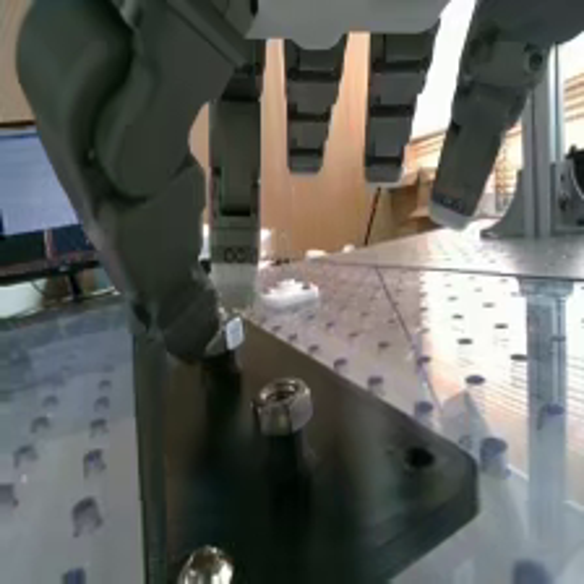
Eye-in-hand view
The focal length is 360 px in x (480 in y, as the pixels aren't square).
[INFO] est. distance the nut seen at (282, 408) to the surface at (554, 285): 0.215 m
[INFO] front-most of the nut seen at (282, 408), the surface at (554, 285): the nut seen at (282, 408)
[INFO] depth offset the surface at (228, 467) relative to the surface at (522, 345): -0.056 m
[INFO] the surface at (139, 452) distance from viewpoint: 0.105 m
